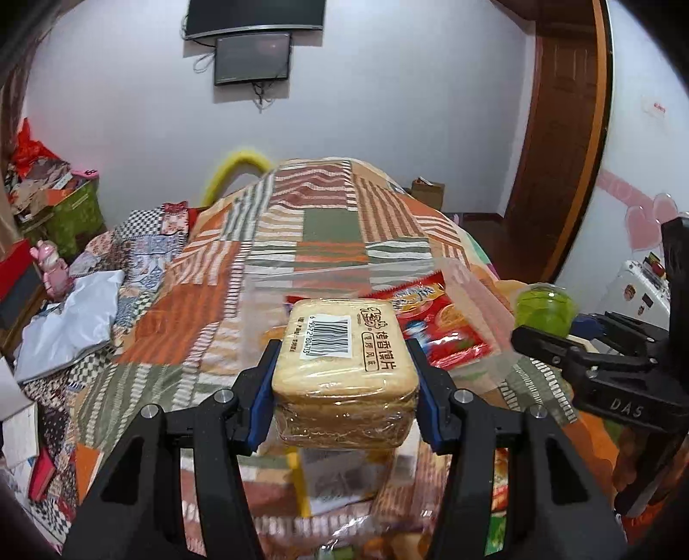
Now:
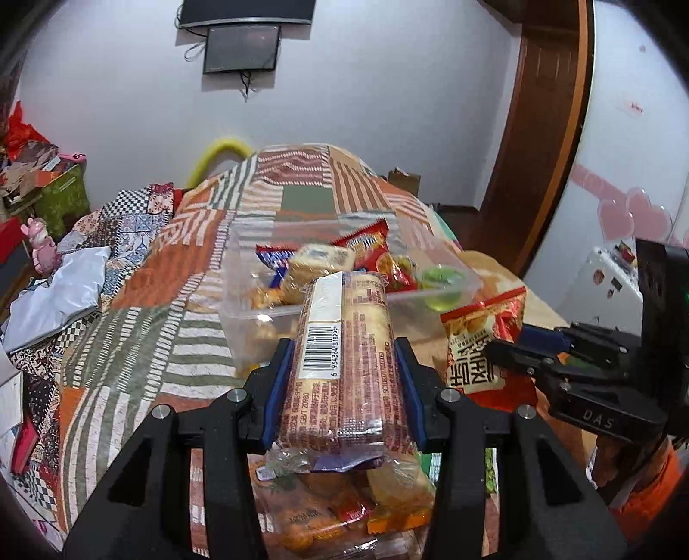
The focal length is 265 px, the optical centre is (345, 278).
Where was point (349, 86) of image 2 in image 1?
[367, 93]
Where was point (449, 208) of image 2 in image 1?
[472, 216]
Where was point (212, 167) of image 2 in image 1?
[229, 182]
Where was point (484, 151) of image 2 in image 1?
[506, 156]
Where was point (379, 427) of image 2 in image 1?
moved
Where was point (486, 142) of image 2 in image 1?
[507, 146]
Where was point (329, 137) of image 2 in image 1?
[349, 149]
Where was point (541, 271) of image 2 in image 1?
[569, 282]
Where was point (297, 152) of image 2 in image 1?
[317, 169]
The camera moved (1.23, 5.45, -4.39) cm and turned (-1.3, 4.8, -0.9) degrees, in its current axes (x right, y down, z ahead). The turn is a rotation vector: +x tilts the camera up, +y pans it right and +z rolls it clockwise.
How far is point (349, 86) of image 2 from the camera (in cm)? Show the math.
Same point in image 1: (367, 93)
Lens distortion: too large to triangulate
Depth by eye ≈ 131.0 cm
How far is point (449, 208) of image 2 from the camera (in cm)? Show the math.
Same point in image 1: (472, 216)
Lens distortion: too large to triangulate
Depth by eye ≈ 222.5 cm
